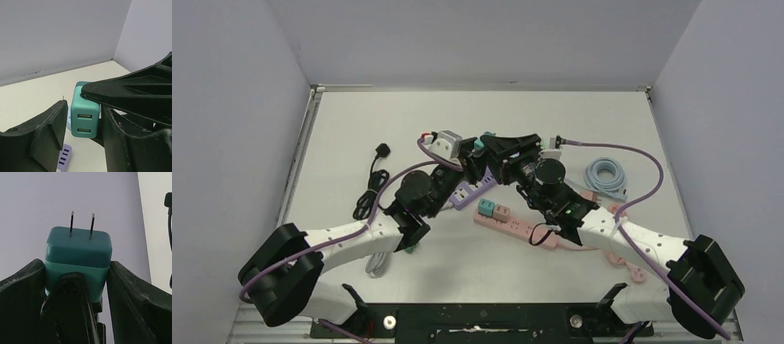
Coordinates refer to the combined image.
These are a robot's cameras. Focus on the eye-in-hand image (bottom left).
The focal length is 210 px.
[request] For the teal plug at (78, 252), what's the left/right correction for the gripper?
[reply] Right 0.2 centimetres.
[request] distance camera the teal plug at (78, 252)
[reply] Around 12.4 centimetres.
